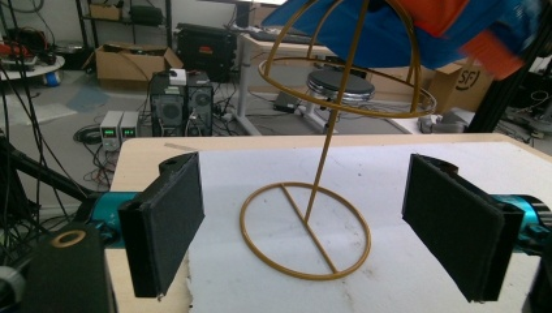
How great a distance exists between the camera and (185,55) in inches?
107.35

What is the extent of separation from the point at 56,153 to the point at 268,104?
1.580 metres

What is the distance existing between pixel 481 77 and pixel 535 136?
0.825 m

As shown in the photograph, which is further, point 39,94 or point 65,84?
point 65,84

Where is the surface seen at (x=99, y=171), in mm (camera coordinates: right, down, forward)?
(-901, 76, 1433)

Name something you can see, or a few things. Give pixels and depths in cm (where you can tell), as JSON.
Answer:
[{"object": "hat stand", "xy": [322, 162], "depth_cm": 30.4}, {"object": "cap", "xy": [417, 33]}]

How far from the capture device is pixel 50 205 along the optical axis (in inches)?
46.22

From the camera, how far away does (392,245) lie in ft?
1.117

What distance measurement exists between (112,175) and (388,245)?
144.0cm

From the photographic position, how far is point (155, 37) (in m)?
2.835

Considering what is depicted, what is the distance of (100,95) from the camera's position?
2232 millimetres

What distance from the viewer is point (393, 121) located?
2.643 meters

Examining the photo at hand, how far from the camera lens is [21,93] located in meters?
2.055

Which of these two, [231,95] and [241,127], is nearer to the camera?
[241,127]

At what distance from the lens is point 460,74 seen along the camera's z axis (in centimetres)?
263.3

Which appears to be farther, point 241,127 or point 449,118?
point 449,118

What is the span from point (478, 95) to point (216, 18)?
8.979 feet

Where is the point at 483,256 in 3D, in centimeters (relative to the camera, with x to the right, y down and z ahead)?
(4.9, 2.3, 6.6)
